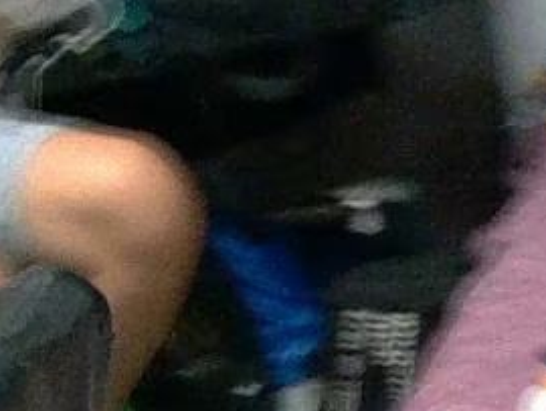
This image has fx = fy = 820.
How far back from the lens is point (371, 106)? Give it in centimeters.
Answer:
104.0 cm
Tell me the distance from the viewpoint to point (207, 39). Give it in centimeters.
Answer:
103.4 cm
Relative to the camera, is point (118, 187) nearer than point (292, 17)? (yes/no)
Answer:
yes
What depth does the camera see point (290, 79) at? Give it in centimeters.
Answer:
101.9 cm
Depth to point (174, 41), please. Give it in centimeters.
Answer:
106.0 cm
